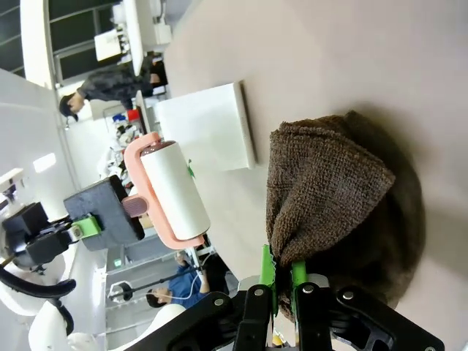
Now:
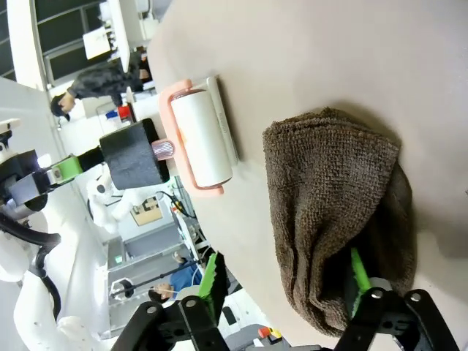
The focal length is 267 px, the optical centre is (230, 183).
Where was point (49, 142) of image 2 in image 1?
[54, 142]
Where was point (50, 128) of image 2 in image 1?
[56, 127]
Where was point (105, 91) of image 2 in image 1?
[115, 93]
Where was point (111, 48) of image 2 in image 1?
[122, 51]
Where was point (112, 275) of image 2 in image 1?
[110, 278]
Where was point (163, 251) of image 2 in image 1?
[162, 257]
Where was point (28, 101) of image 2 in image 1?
[37, 99]
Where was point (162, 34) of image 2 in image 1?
[183, 37]
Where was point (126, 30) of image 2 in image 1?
[140, 33]
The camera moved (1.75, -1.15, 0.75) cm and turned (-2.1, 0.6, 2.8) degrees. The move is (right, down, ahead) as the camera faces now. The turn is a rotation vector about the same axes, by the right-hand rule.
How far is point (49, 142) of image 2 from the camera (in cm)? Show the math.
Match in image 1: (54, 142)
Lens distortion: too large to triangulate
Depth by eye ≈ 431.0 cm
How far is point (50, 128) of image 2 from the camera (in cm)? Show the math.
Match in image 1: (56, 127)
Lens distortion: too large to triangulate
Depth by eye ≈ 451.5 cm
